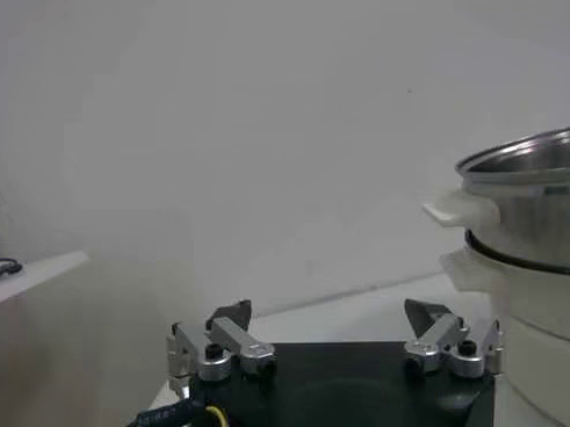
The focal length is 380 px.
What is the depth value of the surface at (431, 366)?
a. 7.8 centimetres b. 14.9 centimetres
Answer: b.
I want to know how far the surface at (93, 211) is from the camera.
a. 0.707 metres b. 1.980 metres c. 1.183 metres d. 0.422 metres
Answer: a.
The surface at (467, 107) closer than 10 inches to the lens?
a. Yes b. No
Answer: b.
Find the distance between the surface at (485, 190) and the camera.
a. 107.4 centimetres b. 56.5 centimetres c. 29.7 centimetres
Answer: c.
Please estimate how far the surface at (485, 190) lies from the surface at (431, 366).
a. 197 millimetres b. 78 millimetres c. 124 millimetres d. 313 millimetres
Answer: a.
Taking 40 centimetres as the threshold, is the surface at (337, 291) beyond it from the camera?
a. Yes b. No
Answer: a.
